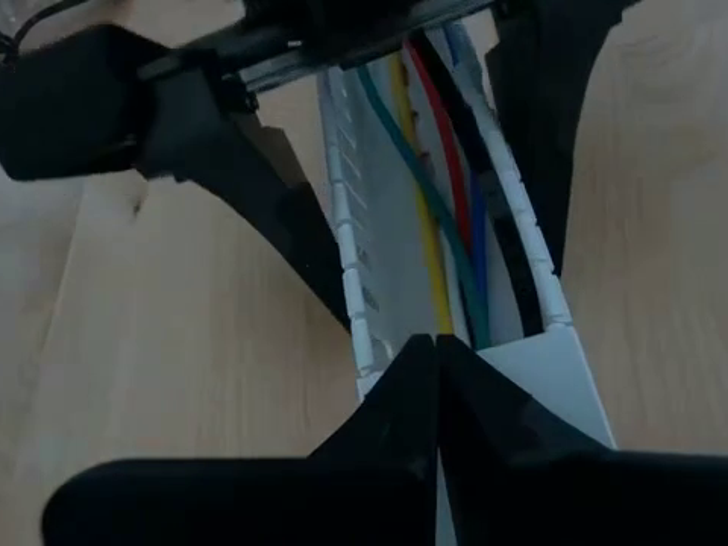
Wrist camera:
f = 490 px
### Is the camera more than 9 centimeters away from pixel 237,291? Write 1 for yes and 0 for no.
1

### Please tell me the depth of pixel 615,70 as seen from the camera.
15.3 centimeters

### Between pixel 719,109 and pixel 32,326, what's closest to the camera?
pixel 719,109

